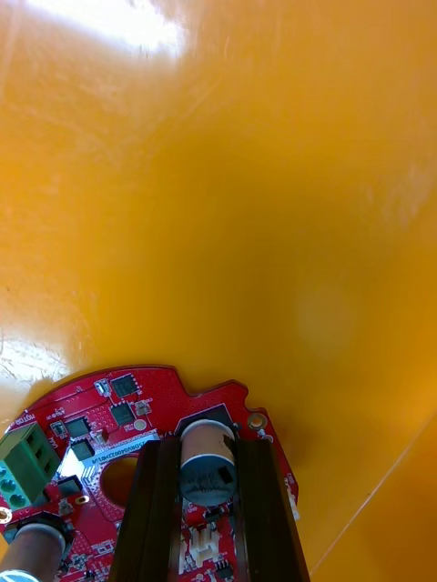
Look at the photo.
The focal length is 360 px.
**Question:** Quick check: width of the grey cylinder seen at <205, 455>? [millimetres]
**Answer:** 14 mm.

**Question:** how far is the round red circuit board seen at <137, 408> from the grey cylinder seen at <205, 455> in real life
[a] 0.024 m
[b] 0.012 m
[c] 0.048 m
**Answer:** a

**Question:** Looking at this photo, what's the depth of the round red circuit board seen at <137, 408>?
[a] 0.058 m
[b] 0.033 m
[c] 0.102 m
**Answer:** c

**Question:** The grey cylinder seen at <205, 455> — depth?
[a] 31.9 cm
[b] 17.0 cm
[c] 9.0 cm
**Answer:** c

